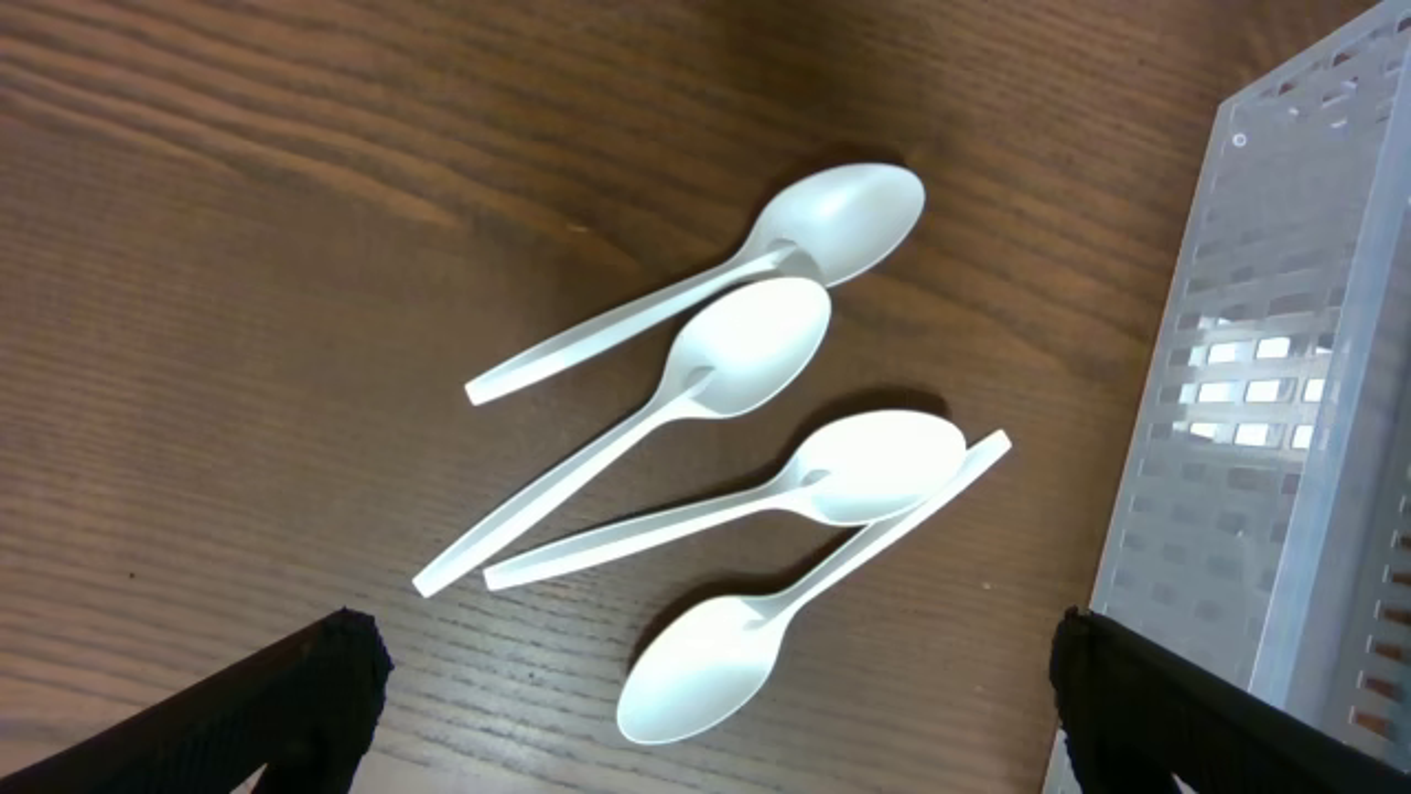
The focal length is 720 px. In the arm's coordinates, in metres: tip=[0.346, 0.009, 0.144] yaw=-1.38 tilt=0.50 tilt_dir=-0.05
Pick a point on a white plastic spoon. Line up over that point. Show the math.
White plastic spoon: pixel (746, 342)
Going straight down, the gripper lands at: (649, 508)
Error right in the picture ≈ 0.031 m
Error up in the picture ≈ 0.057 m
Picture right, in the arm's axes = (cos(yaw), sin(yaw)) = (cos(-1.38), sin(-1.38)) = (0.190, -0.982)
Picture up, in the arm's axes = (-sin(yaw), cos(yaw)) = (0.982, 0.190)
Move = error right × picture right + error up × picture up = 0.031 × (0.190, -0.982) + 0.057 × (0.982, 0.190) = (0.062, -0.020) m
Target = tip + move = (0.346, 0.009) + (0.062, -0.020) = (0.408, -0.011) m
Distance to move = √(0.062² + (-0.020)²) = 0.065 m
Lined up before moving (within 0.02 m)? 0.065 ≥ 0.02, so no
